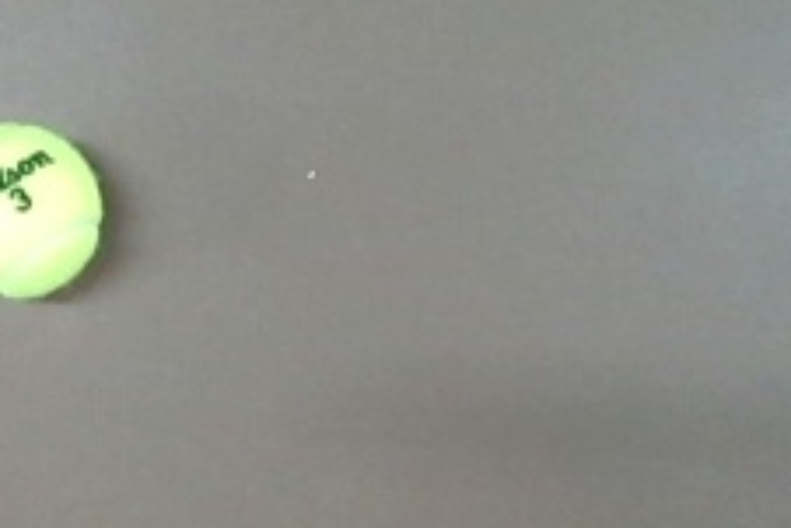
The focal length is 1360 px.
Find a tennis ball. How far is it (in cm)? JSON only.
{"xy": [12, 208], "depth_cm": 51.2}
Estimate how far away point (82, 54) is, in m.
0.56
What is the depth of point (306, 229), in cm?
57.5
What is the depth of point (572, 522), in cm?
59.7
